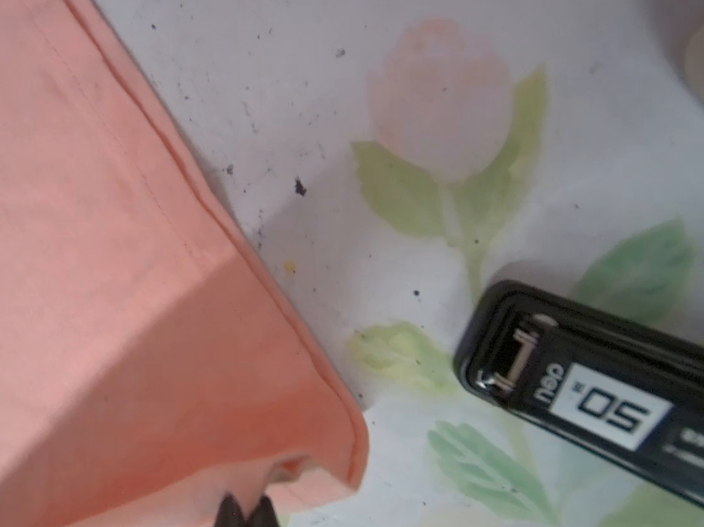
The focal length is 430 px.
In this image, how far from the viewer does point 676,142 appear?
146 mm

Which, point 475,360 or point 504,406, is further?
point 475,360

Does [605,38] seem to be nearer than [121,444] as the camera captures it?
Yes

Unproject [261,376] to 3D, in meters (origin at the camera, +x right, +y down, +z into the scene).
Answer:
(-0.035, 0.040, 0.157)

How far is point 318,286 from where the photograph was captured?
153mm

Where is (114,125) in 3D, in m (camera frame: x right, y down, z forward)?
(-0.088, -0.048, 0.143)

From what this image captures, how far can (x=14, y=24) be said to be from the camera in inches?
5.37

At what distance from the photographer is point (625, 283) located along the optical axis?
6.01 inches

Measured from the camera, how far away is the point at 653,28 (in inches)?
5.56

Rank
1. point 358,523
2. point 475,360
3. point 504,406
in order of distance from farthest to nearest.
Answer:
point 358,523
point 475,360
point 504,406

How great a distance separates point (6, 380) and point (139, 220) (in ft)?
0.323

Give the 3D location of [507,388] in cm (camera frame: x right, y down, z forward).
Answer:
(3.9, 3.2, 13.0)

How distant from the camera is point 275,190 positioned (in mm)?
148

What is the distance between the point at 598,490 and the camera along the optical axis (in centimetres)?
16.5

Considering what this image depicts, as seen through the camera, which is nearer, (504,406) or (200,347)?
(504,406)

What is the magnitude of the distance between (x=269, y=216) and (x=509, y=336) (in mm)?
82

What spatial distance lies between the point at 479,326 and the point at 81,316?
0.149 metres

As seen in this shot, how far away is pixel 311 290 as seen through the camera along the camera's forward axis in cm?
15.4

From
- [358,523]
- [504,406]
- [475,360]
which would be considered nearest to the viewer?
[504,406]

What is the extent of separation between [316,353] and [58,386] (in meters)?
0.114

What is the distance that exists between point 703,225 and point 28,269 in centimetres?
22.9

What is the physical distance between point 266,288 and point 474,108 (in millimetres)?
85

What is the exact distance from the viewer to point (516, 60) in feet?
0.466
